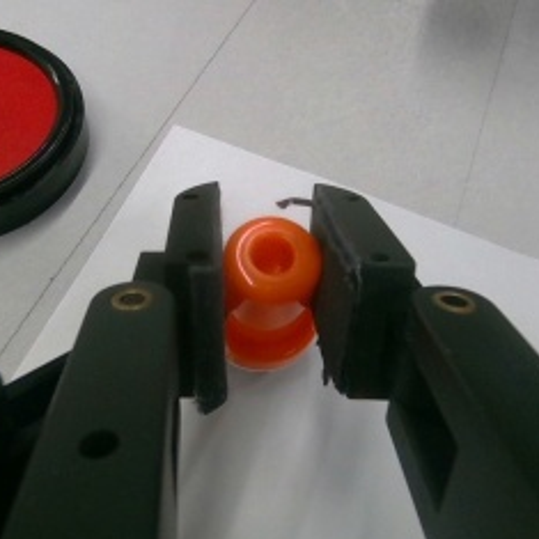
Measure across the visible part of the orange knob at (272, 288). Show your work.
Actual size ≈ 3.0 cm
Edges: (272, 219), (272, 368)
Size in pixels = 368 - 219 = 149 px
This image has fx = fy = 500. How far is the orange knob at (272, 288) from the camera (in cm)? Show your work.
Depth = focal length × actual size / size in pixels = 500 × 3.0 / 149 = 10.1 cm
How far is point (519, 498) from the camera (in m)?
0.04
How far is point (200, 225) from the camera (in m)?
0.09
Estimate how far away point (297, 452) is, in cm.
11.2
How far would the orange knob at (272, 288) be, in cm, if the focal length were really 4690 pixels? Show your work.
Depth = focal length × actual size / size in pixels = 4690 × 3.0 / 149 = 94.4 cm
